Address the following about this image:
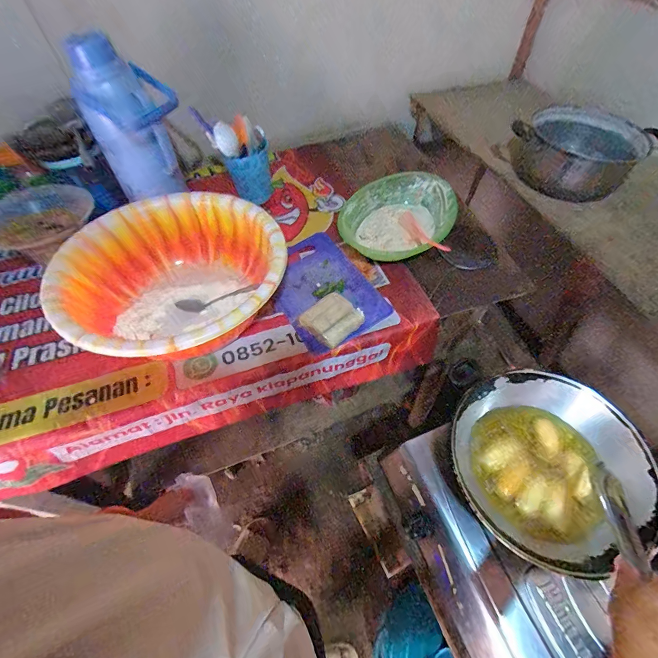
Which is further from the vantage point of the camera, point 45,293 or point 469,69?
point 469,69

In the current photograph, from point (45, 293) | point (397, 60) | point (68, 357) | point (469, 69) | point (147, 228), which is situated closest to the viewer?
point (45, 293)

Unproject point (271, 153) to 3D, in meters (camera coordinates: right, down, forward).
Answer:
(-0.169, -0.519, 1.025)

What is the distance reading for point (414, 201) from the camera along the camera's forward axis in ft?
2.755

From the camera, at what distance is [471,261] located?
788 millimetres

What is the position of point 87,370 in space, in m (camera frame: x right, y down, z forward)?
(-0.431, 0.074, 0.617)

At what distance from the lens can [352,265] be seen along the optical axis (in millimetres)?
773

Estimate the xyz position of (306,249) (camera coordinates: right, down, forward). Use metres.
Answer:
(-0.054, -0.188, 0.817)

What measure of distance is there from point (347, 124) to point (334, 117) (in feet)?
0.211

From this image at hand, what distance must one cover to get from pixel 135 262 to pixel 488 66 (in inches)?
46.82

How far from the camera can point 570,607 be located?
1.762ft

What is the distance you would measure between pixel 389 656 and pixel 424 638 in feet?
0.327

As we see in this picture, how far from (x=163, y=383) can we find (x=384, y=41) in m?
1.034

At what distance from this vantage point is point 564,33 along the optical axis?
1.011 meters

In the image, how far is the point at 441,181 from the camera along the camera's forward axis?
0.810 metres

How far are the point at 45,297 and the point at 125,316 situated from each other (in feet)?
0.429

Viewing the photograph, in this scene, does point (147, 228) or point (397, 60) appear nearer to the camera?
point (147, 228)

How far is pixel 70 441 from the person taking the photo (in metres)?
0.567

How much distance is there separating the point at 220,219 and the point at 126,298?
25.1 cm

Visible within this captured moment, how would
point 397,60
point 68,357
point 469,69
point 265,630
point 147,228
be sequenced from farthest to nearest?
point 469,69 → point 397,60 → point 147,228 → point 68,357 → point 265,630

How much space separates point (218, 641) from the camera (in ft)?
0.748

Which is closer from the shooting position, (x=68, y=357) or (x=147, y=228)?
(x=68, y=357)

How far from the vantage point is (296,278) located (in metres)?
0.745
